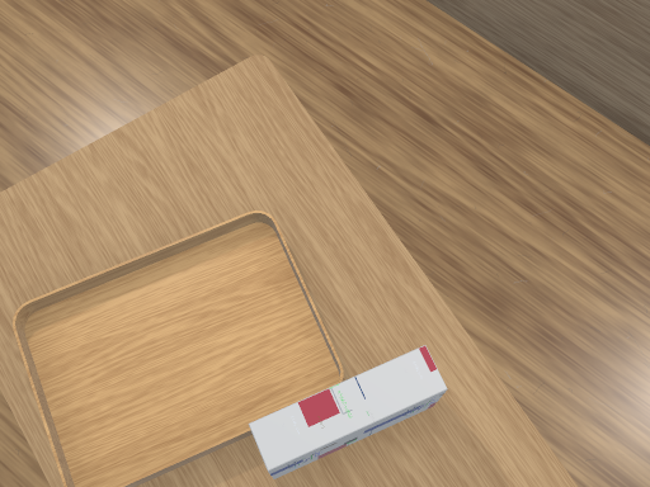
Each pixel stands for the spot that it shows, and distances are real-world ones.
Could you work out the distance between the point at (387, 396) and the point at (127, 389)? 27.7 cm.
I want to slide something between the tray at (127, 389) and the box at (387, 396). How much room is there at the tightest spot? 0.4 cm.
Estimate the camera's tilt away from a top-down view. 20 deg.
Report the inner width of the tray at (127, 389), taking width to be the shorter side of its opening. 20.8 cm.
